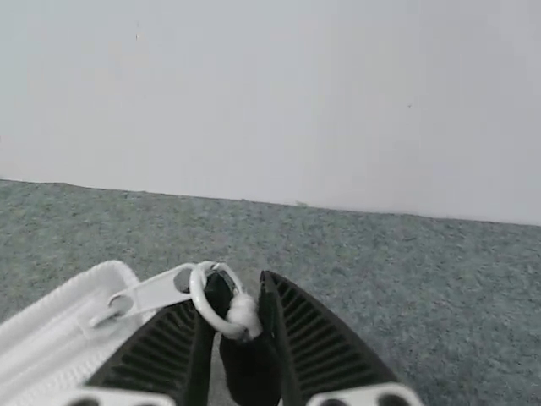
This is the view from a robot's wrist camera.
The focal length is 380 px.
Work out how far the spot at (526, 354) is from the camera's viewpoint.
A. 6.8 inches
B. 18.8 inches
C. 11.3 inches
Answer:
C
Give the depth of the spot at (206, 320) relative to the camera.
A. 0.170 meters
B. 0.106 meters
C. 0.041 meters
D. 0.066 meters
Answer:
B
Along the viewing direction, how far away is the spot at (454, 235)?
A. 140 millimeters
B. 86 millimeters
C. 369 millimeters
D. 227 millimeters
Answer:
C
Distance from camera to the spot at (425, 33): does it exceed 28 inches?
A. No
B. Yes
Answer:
A
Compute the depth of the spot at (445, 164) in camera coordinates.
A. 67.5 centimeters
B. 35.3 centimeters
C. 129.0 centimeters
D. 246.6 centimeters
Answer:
B
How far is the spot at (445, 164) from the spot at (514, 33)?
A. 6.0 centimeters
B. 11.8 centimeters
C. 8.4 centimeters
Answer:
B
